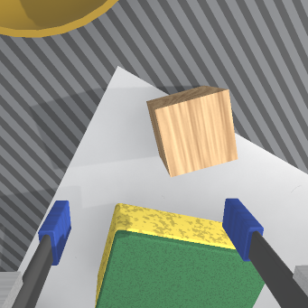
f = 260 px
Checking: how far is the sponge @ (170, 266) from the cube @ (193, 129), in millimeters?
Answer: 85 mm.
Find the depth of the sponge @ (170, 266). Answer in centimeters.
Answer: 15.7 cm.
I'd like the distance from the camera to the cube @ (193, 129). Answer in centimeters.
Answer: 13.4 cm.
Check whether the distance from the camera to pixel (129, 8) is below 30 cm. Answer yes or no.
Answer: Yes.
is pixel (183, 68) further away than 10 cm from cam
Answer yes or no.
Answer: Yes.
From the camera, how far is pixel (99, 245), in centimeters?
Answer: 19.1 cm.
